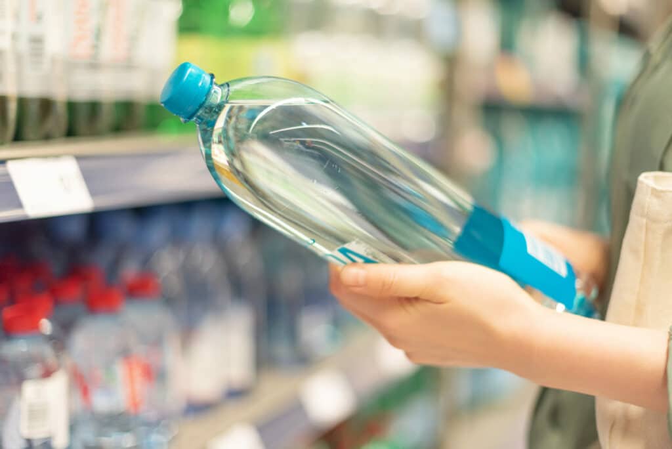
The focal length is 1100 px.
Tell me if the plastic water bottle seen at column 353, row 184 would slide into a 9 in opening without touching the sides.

yes

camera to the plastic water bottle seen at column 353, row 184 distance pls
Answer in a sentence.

By my estimate, the plastic water bottle seen at column 353, row 184 is 29.5 in from the camera.

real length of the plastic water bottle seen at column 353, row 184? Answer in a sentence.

Measured along its longest side, the plastic water bottle seen at column 353, row 184 is about 12.6 in.

